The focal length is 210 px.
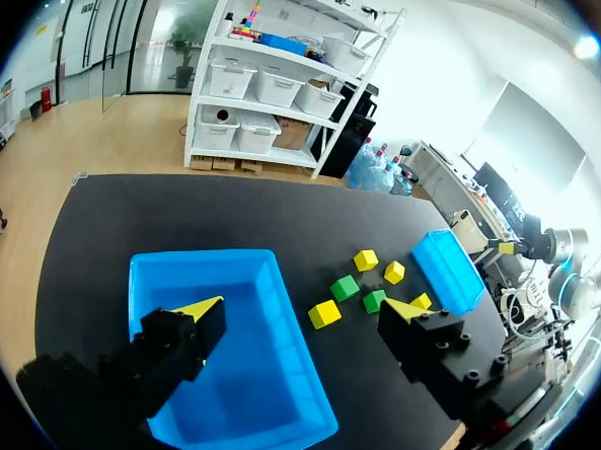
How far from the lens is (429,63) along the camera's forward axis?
162.0 centimetres

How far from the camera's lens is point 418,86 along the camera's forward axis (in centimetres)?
186.8

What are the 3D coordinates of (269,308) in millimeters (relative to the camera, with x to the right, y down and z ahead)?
(-39, 105, 251)

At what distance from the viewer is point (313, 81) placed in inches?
52.61

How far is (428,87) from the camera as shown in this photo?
6.179 feet

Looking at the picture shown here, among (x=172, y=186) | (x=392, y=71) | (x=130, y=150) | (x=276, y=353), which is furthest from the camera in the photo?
(x=392, y=71)

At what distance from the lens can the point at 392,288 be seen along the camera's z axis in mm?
389

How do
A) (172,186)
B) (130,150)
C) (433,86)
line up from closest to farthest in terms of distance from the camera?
1. (172,186)
2. (130,150)
3. (433,86)

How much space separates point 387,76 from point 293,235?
2.309 metres

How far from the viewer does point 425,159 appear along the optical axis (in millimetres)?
2814

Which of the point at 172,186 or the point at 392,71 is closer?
the point at 172,186

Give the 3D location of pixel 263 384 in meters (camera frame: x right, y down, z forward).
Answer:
(-0.045, 0.191, 0.200)

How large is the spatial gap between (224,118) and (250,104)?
0.625 feet

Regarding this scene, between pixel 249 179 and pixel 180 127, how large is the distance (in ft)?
6.136

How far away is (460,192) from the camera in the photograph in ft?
7.996

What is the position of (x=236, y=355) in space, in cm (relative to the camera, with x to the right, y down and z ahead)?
(-7.7, 15.7, 21.4)

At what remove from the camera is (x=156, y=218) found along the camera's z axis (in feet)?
0.938

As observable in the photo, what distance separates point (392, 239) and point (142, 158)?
1.745 metres

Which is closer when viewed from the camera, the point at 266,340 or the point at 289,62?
the point at 266,340

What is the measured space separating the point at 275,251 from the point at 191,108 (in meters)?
1.275

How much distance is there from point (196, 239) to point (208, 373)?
0.193m

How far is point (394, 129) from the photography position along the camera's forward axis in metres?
2.314
